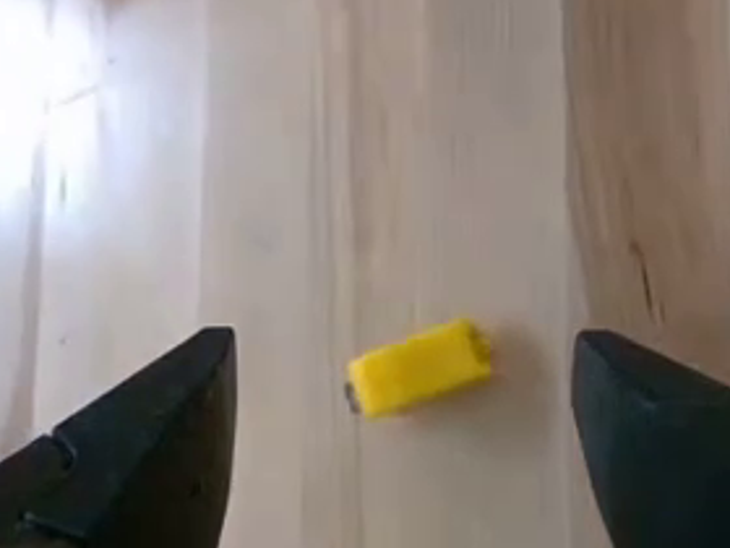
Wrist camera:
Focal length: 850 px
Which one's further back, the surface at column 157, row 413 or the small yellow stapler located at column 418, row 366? small yellow stapler located at column 418, row 366
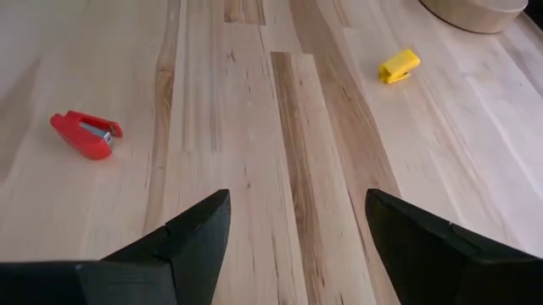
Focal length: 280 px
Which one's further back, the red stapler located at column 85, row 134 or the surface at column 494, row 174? surface at column 494, row 174
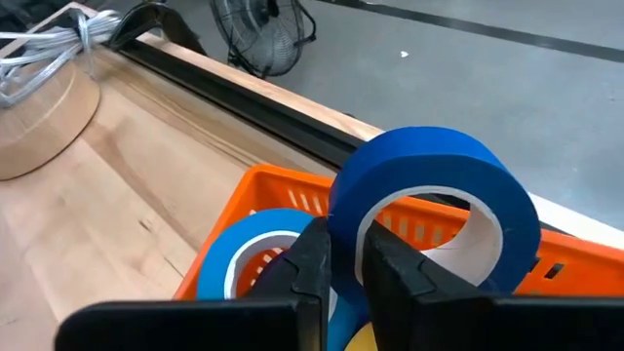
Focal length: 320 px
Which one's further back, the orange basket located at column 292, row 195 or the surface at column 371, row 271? orange basket located at column 292, row 195
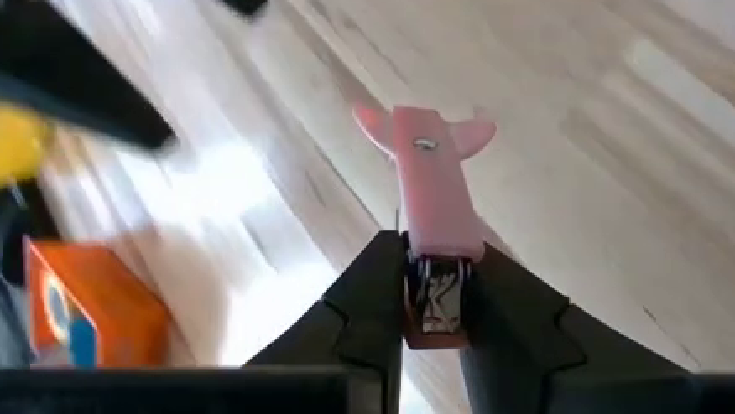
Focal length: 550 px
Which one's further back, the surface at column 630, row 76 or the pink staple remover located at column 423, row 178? surface at column 630, row 76
